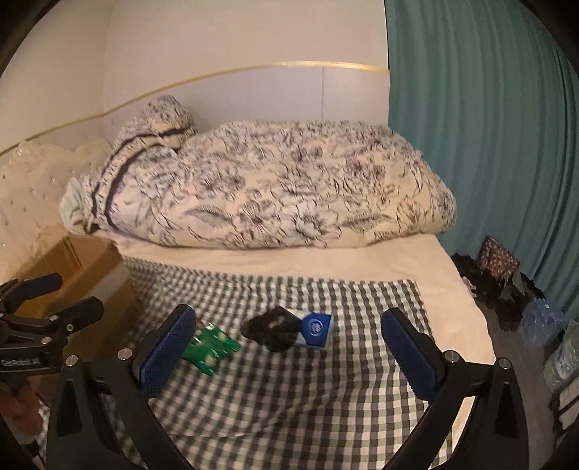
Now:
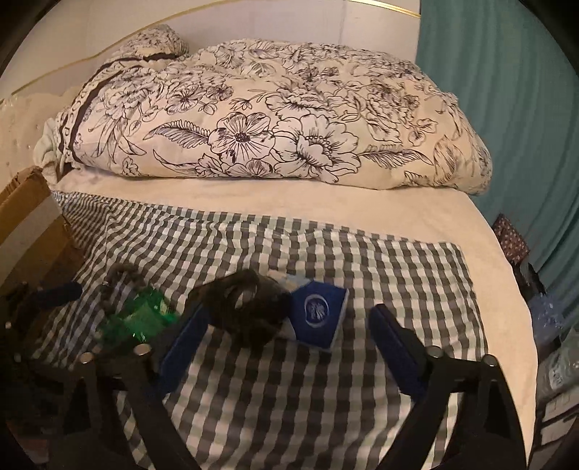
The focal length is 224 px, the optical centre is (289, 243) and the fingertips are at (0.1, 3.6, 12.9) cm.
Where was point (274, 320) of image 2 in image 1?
[292, 334]
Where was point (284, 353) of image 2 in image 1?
[300, 354]
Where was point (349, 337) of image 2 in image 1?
[336, 341]
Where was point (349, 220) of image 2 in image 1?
[335, 273]
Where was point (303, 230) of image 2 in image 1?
[304, 284]
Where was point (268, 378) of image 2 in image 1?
[292, 368]
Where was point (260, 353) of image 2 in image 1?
[286, 355]
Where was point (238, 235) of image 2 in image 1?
[263, 290]
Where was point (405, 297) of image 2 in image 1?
[370, 317]
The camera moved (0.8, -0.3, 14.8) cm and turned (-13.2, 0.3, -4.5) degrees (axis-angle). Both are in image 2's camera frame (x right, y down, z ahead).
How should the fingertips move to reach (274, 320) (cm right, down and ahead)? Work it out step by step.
Same point in image 1: (292, 334)
Lens distortion: too large to triangulate
Estimated depth ~ 15.8 cm
Right of the camera ~ -1.1 cm
Down from the camera ~ 5.7 cm
Offset = (right, down, depth) - fingertips = (-1.1, 5.7, 15.8) - (0.1, 3.6, 12.9) = (-1.2, 2.1, 2.9) cm
Between the fingers? no
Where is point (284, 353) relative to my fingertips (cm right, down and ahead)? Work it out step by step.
Same point in image 1: (300, 354)
Lens distortion: too large to triangulate
Estimated depth ~ 16.4 cm
Right of the camera ~ -0.3 cm
Down from the camera ~ 8.9 cm
Offset = (right, down, depth) - fingertips = (-0.3, 8.9, 16.4) - (0.1, 3.6, 12.9) = (-0.4, 5.3, 3.5) cm
Between the fingers? no
